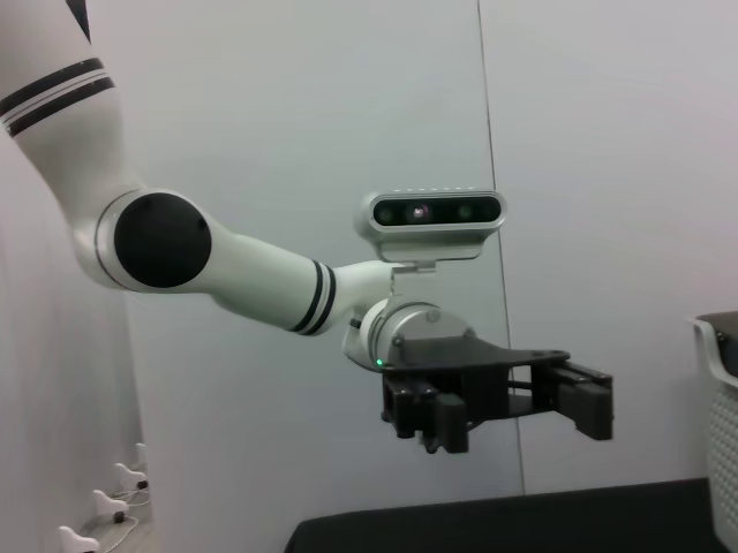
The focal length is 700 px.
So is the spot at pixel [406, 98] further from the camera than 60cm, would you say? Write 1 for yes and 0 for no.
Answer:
1
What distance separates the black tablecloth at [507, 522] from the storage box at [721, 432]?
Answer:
about 21.9cm
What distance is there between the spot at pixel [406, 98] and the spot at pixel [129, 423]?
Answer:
about 264.7cm
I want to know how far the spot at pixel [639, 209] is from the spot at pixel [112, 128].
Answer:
about 53.3cm
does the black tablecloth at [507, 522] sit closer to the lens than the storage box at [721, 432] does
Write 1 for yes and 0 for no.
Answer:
0
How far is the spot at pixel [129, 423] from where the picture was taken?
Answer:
about 300.4cm
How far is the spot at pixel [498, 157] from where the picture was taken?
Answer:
about 73.0cm
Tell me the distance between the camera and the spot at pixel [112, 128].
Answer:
about 41.0cm
